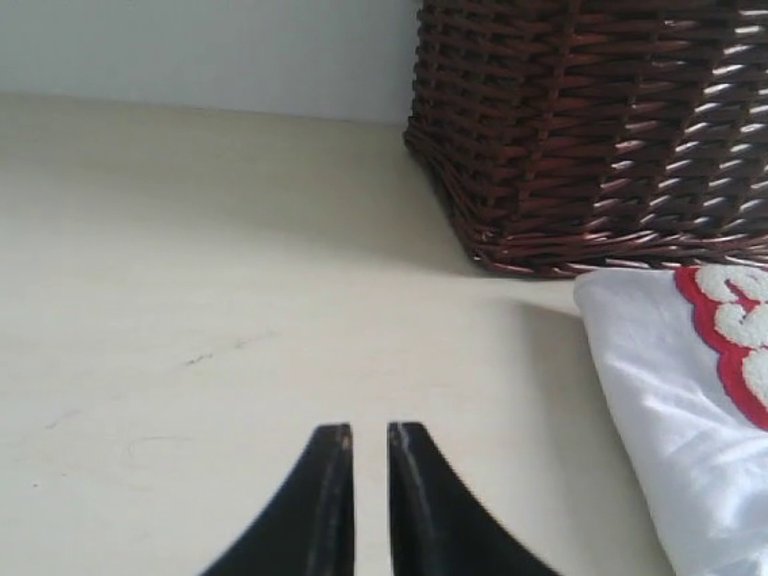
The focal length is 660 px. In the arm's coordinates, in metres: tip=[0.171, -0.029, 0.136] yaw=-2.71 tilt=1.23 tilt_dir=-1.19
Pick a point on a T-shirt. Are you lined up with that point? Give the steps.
T-shirt: at (715, 448)
Spot straight below the gripper: below the image
Error right in the image ~ 0.190 m
Error up in the image ~ 0.127 m
Image right, in the arm's axes = (cos(yaw), sin(yaw)) = (cos(-2.71), sin(-2.71)) = (-0.908, -0.418)
Image up, in the arm's axes = (-sin(yaw), cos(yaw)) = (0.418, -0.908)
Move = error right * image right + error up * image up = 0.190 * (-0.908, -0.418) + 0.127 * (0.418, -0.908) = (-0.119, -0.195) m
New position = tip + move = (0.171, -0.029) + (-0.119, -0.195) = (0.052, -0.224) m
Distance to move = sqrt((-0.119)**2 + (-0.195)**2) = 0.228 m
Lined up (within 0.02 m)? 0.228 >= 0.02, so no
